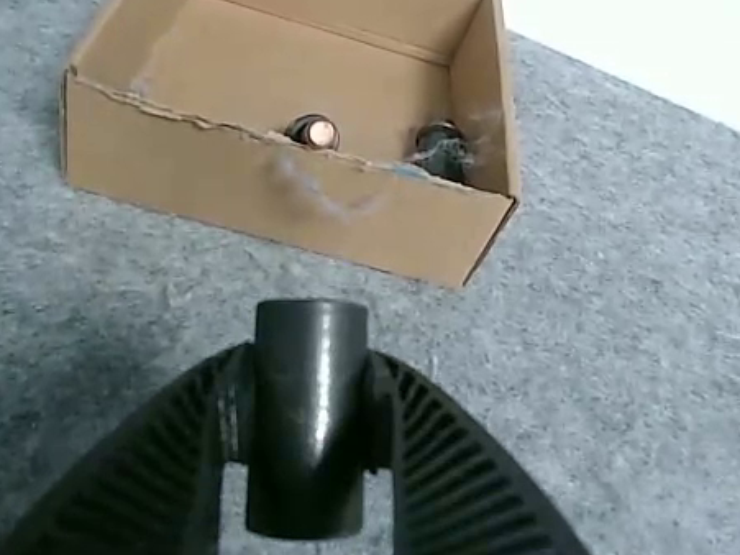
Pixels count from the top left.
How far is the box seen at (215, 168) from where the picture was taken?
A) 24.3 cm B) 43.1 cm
A)
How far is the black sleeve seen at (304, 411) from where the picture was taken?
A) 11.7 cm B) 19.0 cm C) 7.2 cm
A)
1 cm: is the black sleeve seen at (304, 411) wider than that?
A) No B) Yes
B)
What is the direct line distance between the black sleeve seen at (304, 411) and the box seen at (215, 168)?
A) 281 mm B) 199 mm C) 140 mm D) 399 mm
C)
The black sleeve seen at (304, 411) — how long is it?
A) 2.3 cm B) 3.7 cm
B)
